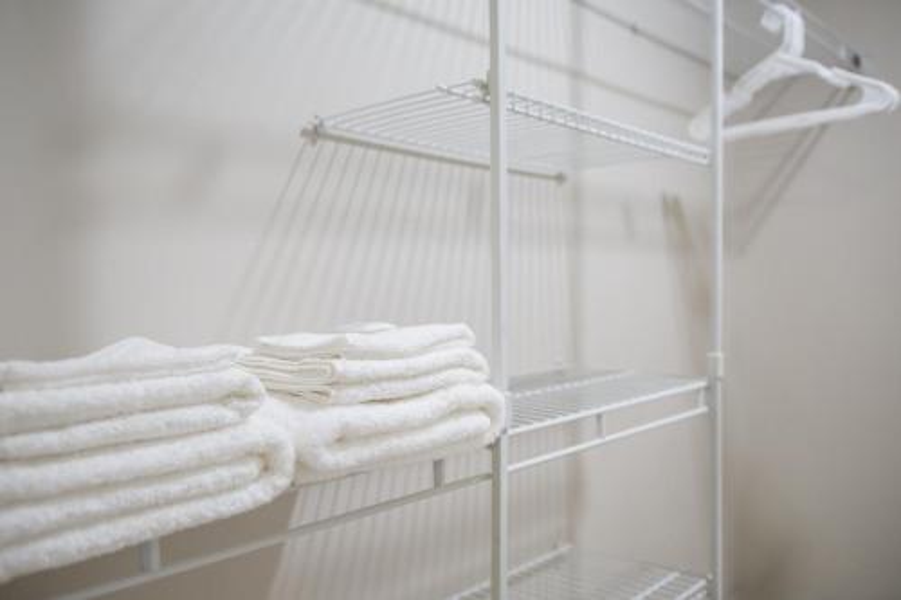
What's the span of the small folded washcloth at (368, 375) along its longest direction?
10.0 inches end to end.
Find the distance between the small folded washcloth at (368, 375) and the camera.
Estimated at 39.1 inches.
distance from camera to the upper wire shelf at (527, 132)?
It's about 53.3 inches away.
